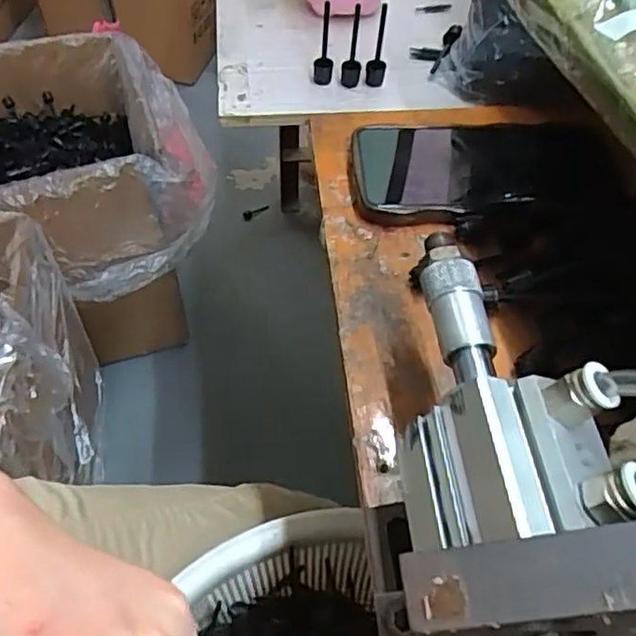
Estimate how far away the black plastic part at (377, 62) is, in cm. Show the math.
Endpoints: (385, 3), (373, 88)
True size ≈ 6.3 cm
Apparent size = sqrt((385 - 373)^2 + (88 - 3)^2) = 86 px
Focal length ≈ 630 px
Depth = focal length * true size / apparent size = 630 * 6.3 / 86 = 46.2 cm
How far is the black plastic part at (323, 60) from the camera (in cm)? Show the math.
Endpoints: (325, 2), (325, 86)
True size ≈ 6.2 cm
Apparent size = 86 - 2 = 84 px
Depth = focal length * true size / apparent size = 630 * 6.2 / 84 = 46.5 cm
